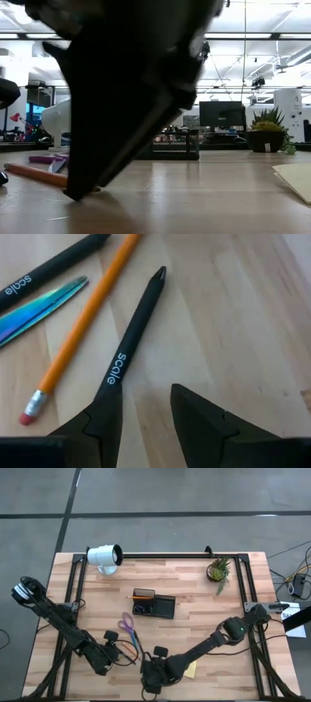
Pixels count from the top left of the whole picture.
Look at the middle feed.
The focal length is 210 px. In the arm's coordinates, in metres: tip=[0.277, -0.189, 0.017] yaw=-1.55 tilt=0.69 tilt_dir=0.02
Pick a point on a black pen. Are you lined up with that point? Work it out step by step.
Black pen: at (136, 326)
Going straight down, the gripper lands at: (146, 396)
Error right in the image ~ -0.006 m
Error up in the image ~ 0.038 m
Image right, in the arm's axes = (cos(yaw), sin(yaw)) = (cos(-1.55), sin(-1.55)) = (0.021, -1.000)
Image up, in the arm's axes = (-sin(yaw), cos(yaw)) = (1.000, 0.021)
Move = error right * image right + error up * image up = -0.006 * (0.021, -1.000) + 0.038 * (1.000, 0.021) = (0.038, 0.007) m
Target = tip + move = (0.277, -0.189) + (0.038, 0.007) = (0.315, -0.182) m
Distance to move = sqrt(0.038**2 + 0.007**2) = 0.039 m
Lined up (within 0.02 m)? 0.039 >= 0.02, so no
